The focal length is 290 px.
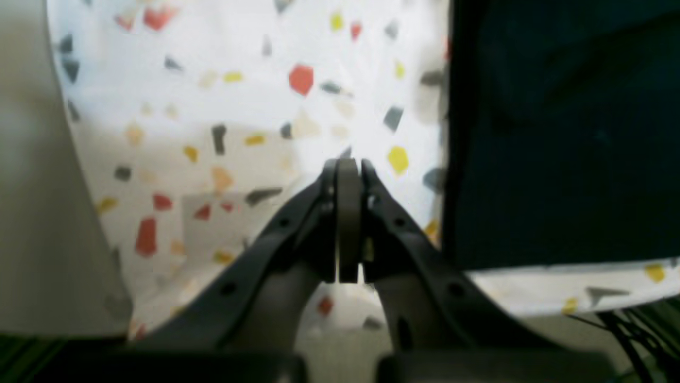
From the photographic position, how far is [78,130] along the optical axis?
0.128m

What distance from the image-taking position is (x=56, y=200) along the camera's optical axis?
0.149 m

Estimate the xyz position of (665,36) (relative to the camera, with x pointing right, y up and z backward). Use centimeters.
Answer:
(14.6, 7.2, -12.7)

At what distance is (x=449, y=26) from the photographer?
0.129 metres

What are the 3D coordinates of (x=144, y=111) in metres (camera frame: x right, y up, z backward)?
(-0.093, 0.038, -0.133)

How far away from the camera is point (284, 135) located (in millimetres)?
141

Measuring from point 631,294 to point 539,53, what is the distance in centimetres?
13.9

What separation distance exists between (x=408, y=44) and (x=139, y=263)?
0.562 ft

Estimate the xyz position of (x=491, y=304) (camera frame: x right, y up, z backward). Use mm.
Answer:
(31, -23, -61)

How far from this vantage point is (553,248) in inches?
5.96

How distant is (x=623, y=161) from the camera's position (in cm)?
13.9

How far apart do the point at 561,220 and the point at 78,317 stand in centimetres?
27.7

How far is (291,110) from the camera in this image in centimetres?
13.8

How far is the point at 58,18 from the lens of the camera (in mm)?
117

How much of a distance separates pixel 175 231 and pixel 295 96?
9.3 cm

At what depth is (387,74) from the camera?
0.134 metres

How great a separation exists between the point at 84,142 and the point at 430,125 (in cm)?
16.1

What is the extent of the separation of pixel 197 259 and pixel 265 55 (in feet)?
0.360
